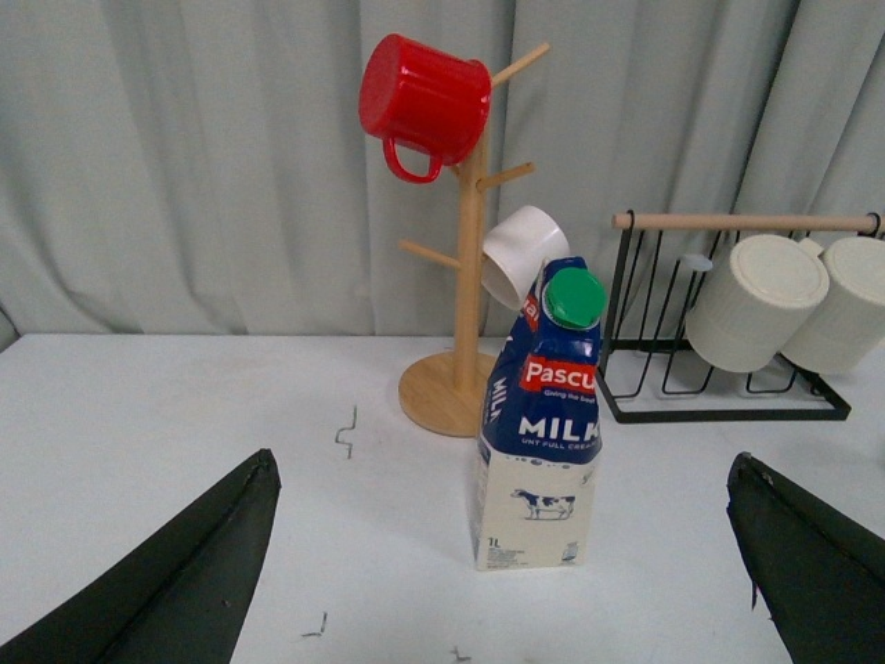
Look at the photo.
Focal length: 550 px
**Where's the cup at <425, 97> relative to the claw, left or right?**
Left.

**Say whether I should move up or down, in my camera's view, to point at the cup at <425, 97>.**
Up.

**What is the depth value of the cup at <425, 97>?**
Around 0.354 m.

